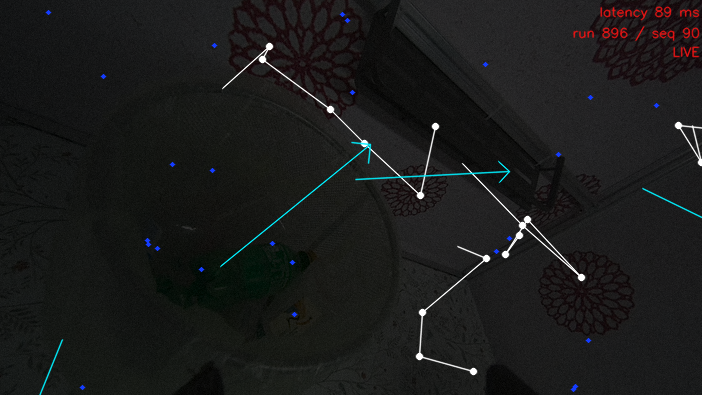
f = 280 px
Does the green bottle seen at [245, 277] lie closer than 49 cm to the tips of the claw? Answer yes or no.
Yes
